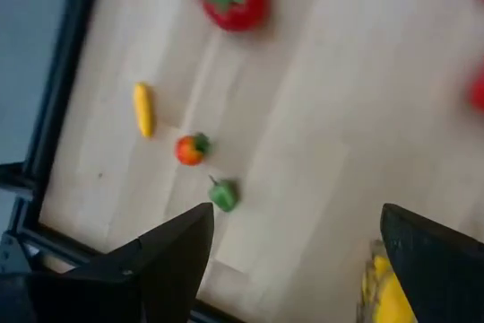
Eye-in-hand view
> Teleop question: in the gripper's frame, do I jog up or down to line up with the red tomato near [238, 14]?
It's up.
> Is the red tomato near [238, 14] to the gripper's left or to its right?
Pretty sure it's left.
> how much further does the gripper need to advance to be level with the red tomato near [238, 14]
The red tomato near [238, 14]: 20.0 cm.
